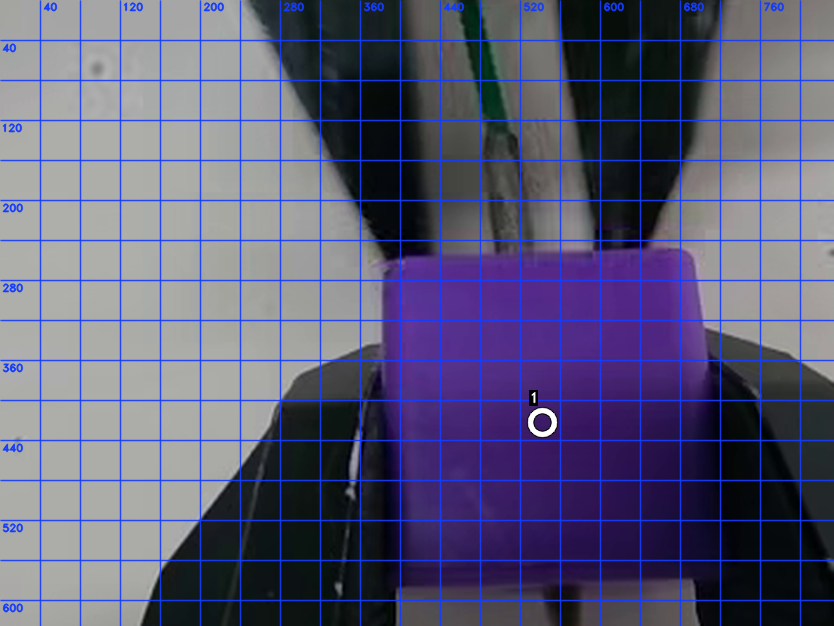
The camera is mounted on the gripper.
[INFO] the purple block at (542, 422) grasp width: 3 centimeters.
